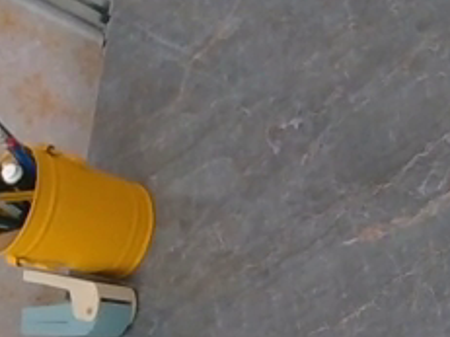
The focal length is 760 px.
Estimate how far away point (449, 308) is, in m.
0.461
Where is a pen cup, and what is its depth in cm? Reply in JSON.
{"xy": [90, 217], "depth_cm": 63.8}
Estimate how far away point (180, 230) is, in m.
0.655
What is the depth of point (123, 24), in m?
0.789
